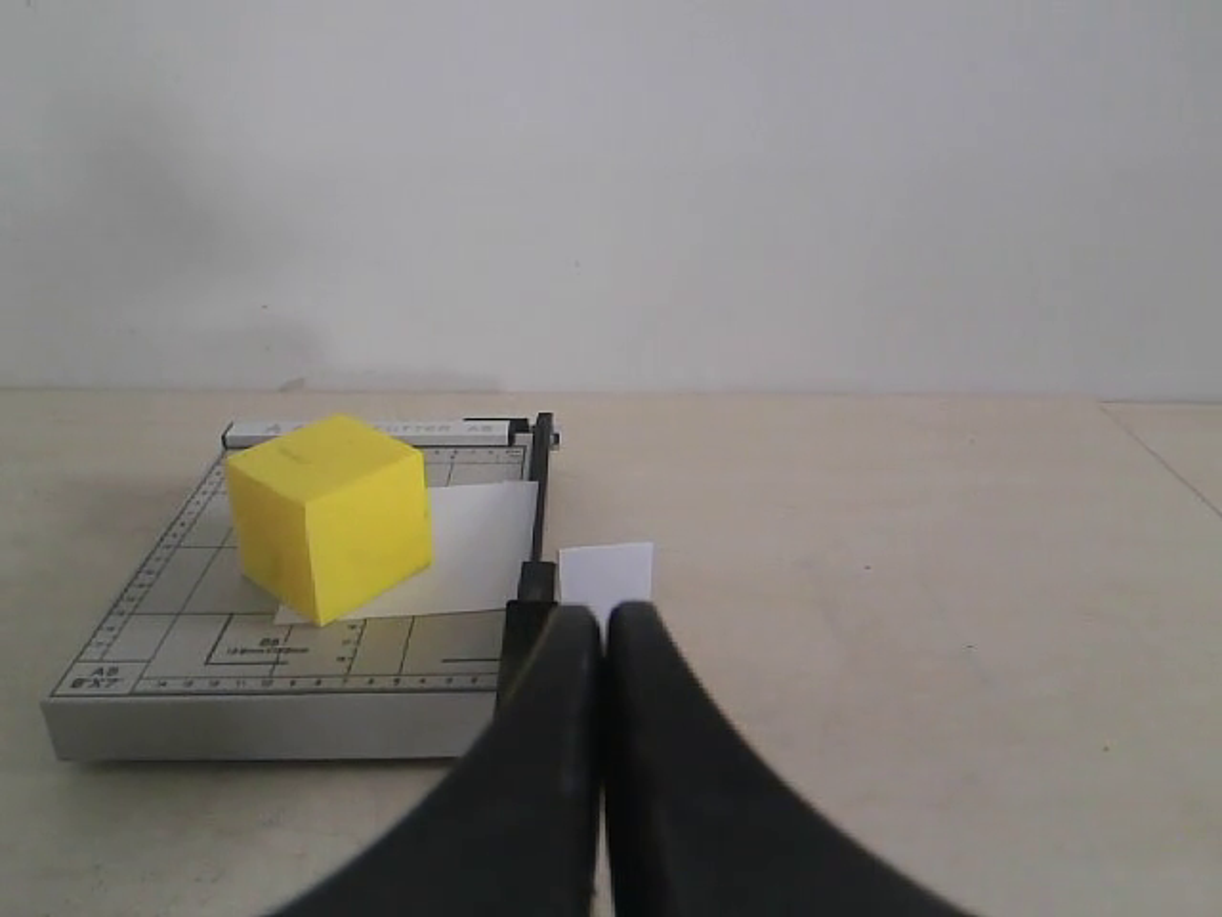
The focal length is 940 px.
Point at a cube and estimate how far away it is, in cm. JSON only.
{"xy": [329, 497], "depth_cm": 38.5}
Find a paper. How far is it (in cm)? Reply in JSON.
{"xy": [482, 520], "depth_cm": 47.6}
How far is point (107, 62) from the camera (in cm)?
59.3
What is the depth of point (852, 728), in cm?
40.6
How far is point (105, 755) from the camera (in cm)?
37.7
